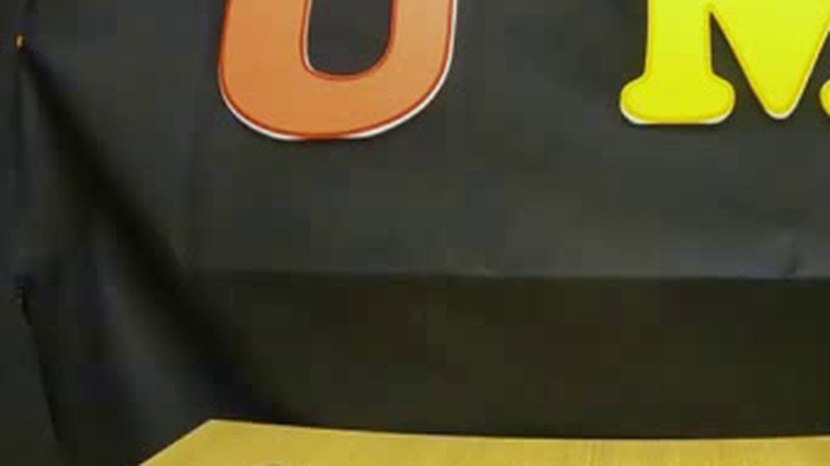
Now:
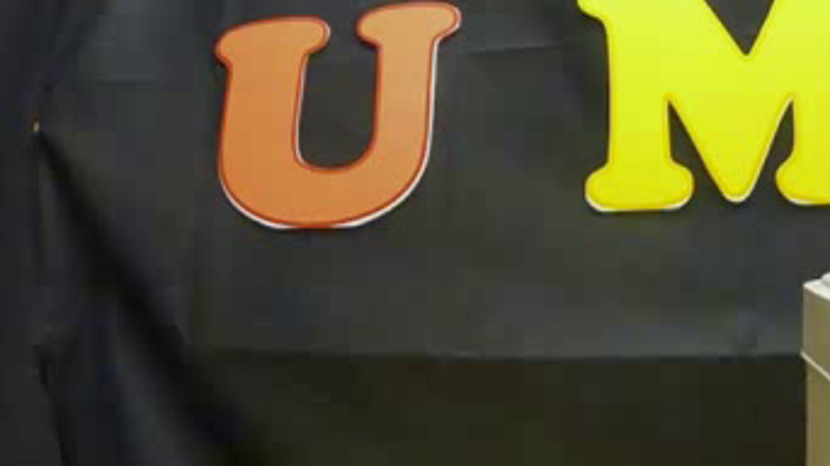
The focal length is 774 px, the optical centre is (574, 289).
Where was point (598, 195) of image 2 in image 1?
[633, 106]
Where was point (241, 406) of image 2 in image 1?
[241, 330]
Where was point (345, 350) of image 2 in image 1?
[357, 272]
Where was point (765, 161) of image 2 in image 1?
[810, 78]
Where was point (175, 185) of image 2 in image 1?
[171, 96]
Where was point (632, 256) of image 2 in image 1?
[667, 171]
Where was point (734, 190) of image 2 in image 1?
[776, 106]
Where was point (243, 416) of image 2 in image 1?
[244, 341]
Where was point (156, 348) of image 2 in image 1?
[149, 274]
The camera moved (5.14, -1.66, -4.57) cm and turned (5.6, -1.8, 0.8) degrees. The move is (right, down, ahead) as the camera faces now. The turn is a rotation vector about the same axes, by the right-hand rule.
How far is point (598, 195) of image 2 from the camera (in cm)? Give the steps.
Same point in image 1: (633, 106)
Lens distortion: too large to triangulate
Depth by eye ~ 75.9 cm
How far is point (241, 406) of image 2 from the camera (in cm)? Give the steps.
Same point in image 1: (241, 330)
Lens distortion: too large to triangulate
Depth by eye ~ 78.5 cm
